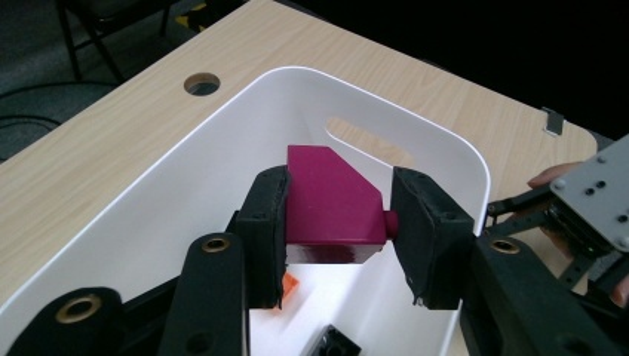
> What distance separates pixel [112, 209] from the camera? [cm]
18 centimeters
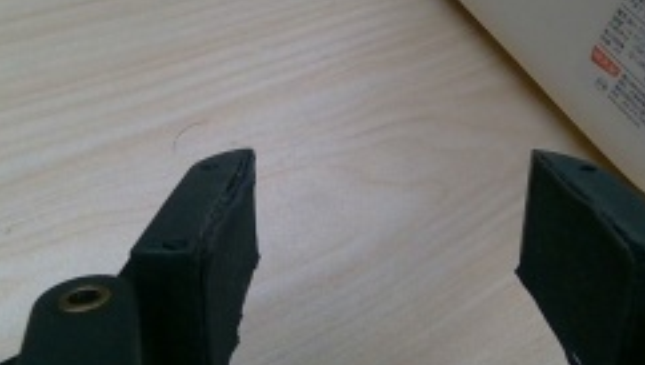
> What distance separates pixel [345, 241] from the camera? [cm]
16 centimeters
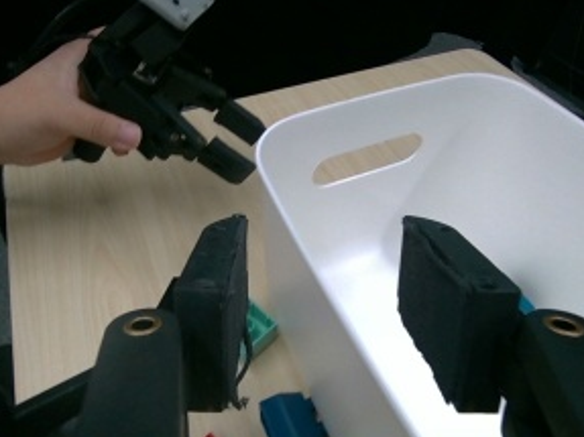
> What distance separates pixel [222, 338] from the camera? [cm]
7 centimeters
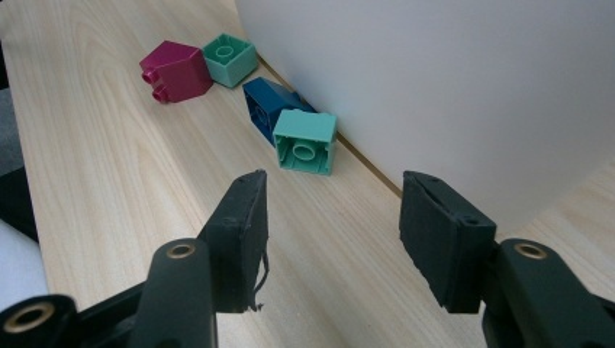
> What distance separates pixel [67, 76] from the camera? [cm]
26 centimeters
